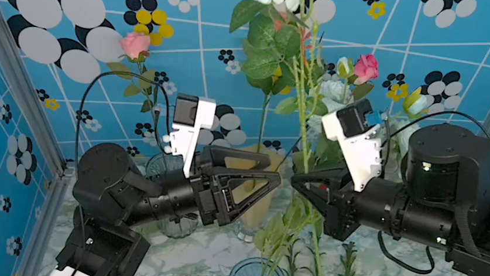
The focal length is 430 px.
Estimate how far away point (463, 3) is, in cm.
91.3
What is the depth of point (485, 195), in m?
0.402
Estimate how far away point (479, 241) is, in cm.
37.9
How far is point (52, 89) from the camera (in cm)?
107.8
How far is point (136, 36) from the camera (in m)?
0.876
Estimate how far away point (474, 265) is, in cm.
39.0
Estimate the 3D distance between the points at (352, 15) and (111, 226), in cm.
72.7
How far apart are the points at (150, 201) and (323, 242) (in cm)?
63.4
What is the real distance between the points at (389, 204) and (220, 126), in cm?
78.6
